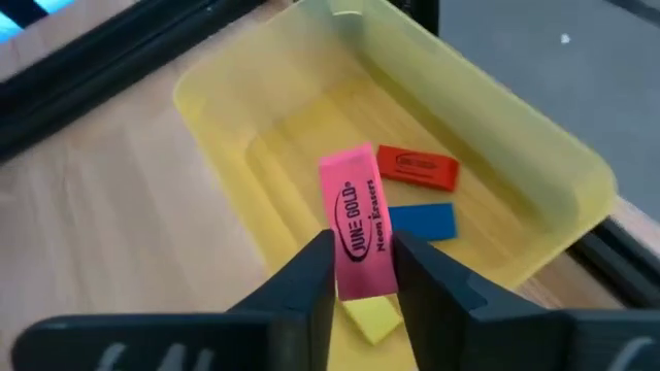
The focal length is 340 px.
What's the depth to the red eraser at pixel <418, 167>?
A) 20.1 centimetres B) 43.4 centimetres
A
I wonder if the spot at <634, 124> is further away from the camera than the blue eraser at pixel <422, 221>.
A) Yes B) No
A
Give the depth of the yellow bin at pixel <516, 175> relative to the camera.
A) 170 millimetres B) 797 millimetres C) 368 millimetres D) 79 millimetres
A
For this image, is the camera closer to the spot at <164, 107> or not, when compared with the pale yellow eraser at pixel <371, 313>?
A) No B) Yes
A
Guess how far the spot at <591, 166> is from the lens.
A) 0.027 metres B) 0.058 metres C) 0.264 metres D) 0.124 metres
D
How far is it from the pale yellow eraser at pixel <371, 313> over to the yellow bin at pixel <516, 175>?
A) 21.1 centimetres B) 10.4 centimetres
B
